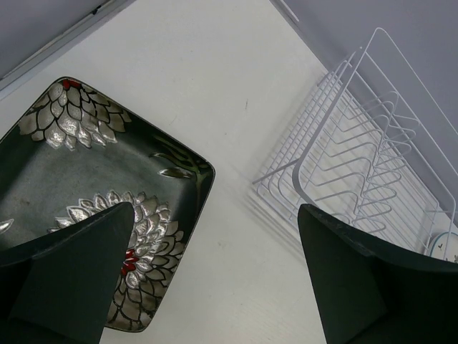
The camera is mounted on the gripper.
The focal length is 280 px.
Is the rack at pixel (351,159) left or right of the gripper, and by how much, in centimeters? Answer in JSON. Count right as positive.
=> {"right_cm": 22}
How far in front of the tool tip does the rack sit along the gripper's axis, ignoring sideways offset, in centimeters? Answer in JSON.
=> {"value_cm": 25}
